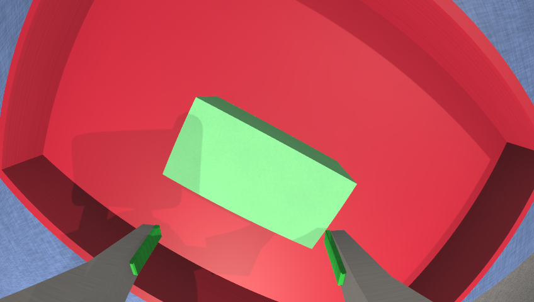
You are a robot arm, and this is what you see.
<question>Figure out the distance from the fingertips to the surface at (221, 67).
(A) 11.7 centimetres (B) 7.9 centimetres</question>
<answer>(B)</answer>
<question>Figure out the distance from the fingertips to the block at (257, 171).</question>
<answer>2.7 centimetres</answer>
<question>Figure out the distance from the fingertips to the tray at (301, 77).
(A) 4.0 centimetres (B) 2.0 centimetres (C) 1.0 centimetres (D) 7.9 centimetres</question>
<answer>(D)</answer>
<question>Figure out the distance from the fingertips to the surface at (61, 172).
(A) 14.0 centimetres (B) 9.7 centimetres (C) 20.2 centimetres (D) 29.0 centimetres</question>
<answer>(A)</answer>
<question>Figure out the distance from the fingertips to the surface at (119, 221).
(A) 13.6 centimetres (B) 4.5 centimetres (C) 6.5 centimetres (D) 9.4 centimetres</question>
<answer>(D)</answer>
